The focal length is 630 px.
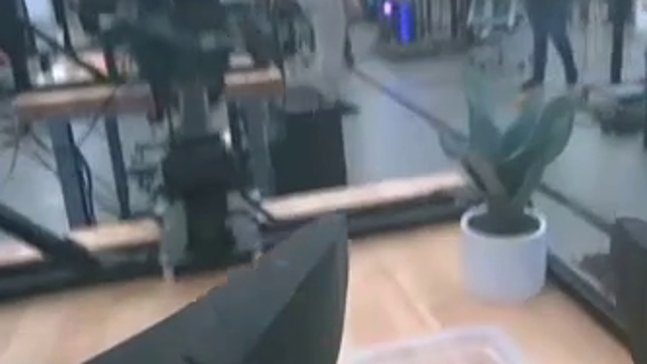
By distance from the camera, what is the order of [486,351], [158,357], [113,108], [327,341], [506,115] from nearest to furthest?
[158,357]
[327,341]
[486,351]
[506,115]
[113,108]

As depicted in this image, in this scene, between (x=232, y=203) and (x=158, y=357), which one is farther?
(x=232, y=203)

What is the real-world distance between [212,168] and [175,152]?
45mm

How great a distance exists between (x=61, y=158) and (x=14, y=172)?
9.34 inches

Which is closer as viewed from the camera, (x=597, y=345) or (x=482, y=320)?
(x=597, y=345)

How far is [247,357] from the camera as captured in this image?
0.210ft

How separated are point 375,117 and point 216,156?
3151 mm

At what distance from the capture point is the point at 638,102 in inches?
147.73

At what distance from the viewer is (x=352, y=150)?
10.942ft

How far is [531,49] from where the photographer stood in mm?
4165

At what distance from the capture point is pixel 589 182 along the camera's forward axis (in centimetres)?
315.0

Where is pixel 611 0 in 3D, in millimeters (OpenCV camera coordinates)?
(1862, -1173, 3834)

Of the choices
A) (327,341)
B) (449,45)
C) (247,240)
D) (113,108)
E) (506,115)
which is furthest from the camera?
(449,45)

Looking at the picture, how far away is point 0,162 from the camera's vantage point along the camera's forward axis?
2.113 m

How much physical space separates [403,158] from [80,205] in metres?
1.614

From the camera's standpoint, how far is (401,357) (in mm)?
499

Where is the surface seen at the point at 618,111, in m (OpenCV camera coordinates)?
(1.859, -0.439, 3.750)

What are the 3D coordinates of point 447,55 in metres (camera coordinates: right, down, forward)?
(0.984, -0.997, 4.862)

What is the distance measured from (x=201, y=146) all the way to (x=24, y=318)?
265mm

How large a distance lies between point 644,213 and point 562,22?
6.025 ft

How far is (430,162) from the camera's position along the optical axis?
10.156 feet

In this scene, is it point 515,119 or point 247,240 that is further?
point 247,240

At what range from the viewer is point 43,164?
7.033 ft
